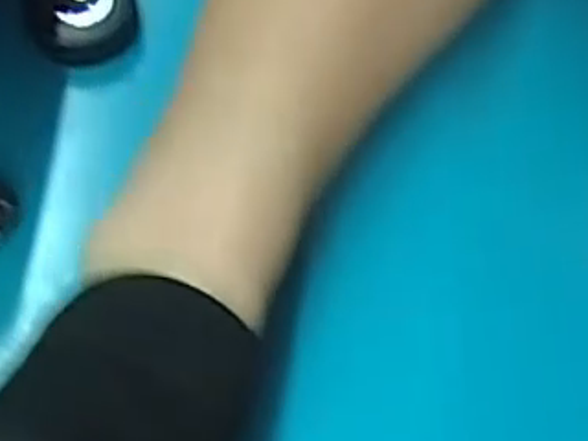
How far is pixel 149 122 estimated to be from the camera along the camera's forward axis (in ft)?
1.154

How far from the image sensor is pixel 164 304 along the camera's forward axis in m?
0.273

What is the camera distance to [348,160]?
1.056ft

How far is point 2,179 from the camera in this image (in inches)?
12.94

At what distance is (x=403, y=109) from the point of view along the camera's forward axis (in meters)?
0.337

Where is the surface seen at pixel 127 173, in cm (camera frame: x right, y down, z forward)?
(-5.5, -1.5, 34.6)

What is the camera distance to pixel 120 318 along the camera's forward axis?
27.4 centimetres

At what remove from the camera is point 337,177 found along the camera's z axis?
320 millimetres

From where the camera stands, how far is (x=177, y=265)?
0.276 m

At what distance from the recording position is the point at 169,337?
27.2 centimetres

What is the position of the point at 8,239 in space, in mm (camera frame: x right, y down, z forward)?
(-89, 6, 323)
